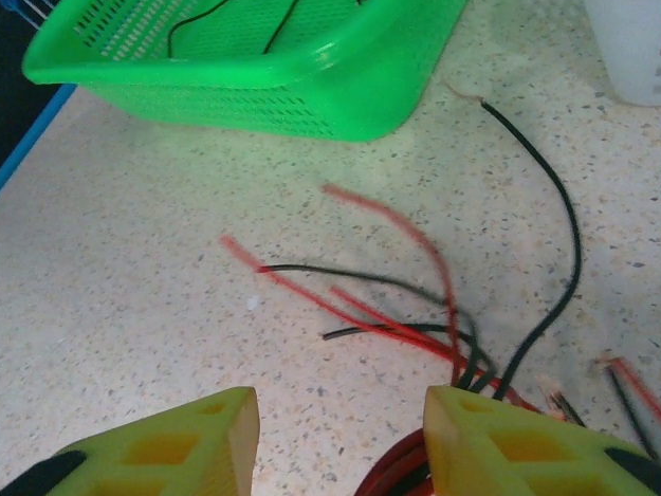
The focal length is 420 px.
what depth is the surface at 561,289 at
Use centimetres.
Approx. 17.6 cm.
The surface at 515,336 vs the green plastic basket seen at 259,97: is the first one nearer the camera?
Yes.
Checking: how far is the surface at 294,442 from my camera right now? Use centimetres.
Approx. 19.8 cm.
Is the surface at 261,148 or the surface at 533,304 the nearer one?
The surface at 533,304.
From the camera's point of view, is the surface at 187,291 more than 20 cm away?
Yes.
